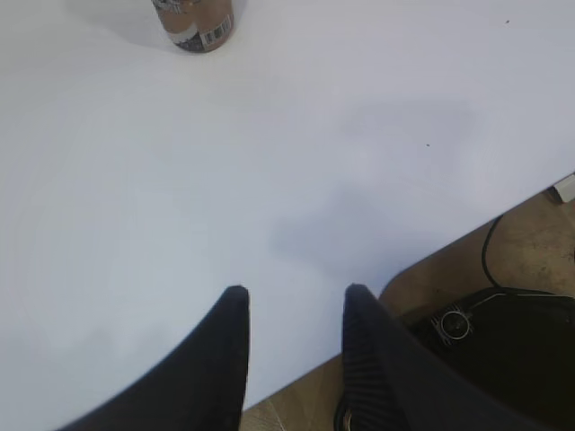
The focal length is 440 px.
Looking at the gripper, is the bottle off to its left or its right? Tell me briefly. Left for the bottle.
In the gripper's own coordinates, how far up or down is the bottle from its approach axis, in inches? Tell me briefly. 3.0in up relative to the gripper axis.
